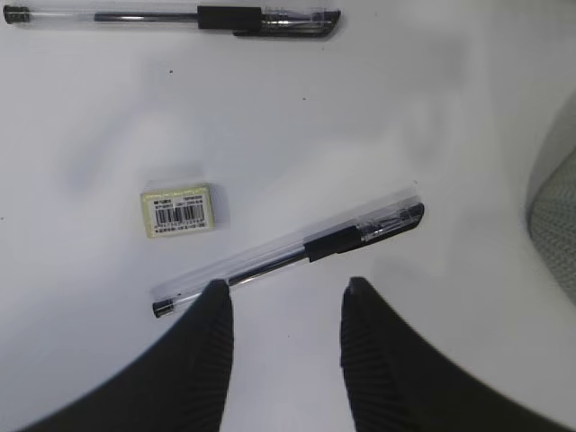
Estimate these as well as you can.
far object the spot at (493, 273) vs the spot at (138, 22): the spot at (493, 273)
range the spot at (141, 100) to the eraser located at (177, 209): 5.5 cm
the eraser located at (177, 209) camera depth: 21.2 cm
